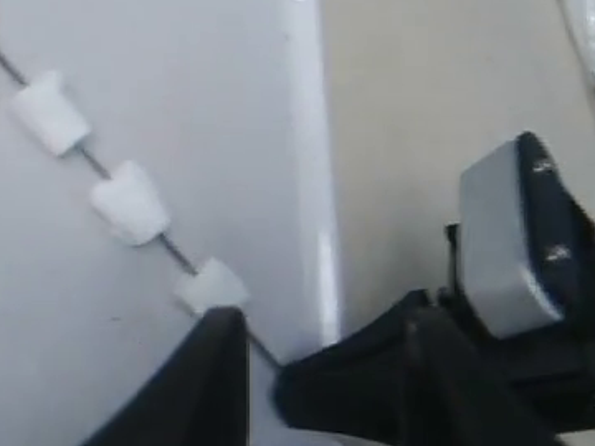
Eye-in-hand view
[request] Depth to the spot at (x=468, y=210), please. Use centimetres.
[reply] About 28.2 cm.
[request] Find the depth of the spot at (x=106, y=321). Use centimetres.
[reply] About 29.9 cm.
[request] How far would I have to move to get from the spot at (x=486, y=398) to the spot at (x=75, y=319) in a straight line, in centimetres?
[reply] About 22.2 cm.
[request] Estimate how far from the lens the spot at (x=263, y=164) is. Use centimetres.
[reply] About 37.9 cm.
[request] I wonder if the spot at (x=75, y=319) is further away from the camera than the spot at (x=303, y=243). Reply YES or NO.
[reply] NO.
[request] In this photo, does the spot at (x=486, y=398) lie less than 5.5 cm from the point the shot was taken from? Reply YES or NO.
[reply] NO.
